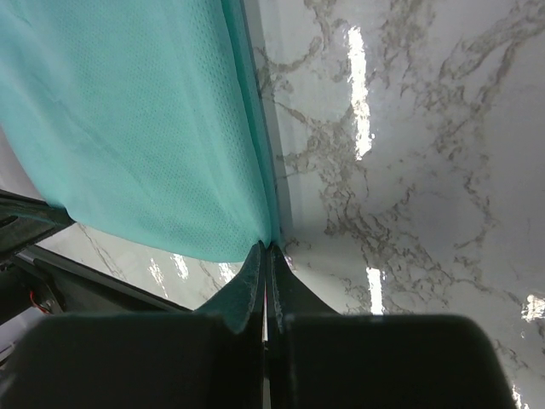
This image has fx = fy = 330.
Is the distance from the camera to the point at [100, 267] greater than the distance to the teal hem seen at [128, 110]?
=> Yes.
